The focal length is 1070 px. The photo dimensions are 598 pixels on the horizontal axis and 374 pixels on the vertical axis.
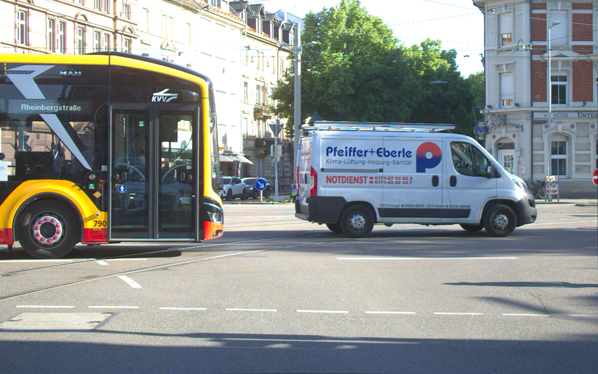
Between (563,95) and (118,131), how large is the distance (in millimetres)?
50615

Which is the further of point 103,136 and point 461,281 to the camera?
point 103,136

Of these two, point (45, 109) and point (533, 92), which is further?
point (533, 92)

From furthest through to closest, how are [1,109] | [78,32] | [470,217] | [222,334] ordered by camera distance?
[78,32], [470,217], [1,109], [222,334]

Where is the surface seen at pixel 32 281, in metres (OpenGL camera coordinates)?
(-3.30, -1.21, -13.28)

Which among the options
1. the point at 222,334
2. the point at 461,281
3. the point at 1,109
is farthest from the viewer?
the point at 1,109

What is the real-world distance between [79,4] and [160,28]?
12036 mm

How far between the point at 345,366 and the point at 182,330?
79.7 inches

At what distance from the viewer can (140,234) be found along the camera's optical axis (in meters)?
16.8

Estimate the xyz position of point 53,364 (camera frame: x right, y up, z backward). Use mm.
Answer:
(-1808, -1338, -7935)

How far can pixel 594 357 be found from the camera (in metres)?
8.65

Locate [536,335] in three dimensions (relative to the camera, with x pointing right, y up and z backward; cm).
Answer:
(216, -136, -964)

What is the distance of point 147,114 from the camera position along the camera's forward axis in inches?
655

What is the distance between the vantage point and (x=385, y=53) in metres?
69.7

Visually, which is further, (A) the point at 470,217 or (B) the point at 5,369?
(A) the point at 470,217

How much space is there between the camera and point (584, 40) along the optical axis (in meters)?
57.5

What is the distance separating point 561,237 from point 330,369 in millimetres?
15202

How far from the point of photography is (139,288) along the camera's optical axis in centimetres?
1265

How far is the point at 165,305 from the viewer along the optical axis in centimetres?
1111

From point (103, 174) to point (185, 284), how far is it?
4149 millimetres

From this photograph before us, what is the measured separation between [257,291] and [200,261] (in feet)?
12.2

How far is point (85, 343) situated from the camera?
343 inches

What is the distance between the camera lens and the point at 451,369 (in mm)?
8000
